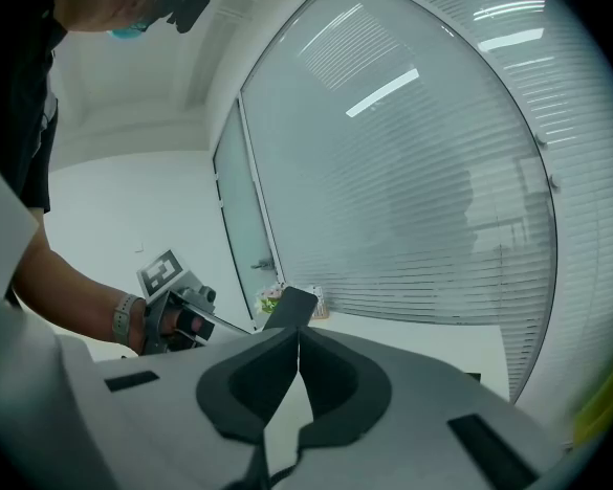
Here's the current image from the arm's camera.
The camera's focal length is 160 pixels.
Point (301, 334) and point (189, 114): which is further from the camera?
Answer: point (189, 114)
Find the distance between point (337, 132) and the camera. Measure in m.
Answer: roughly 0.494 m
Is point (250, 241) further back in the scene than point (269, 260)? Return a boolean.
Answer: true
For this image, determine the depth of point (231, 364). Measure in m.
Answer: roughly 0.054 m
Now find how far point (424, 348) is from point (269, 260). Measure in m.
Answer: roughly 0.852 m
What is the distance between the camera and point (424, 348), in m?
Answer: roughly 0.306 m
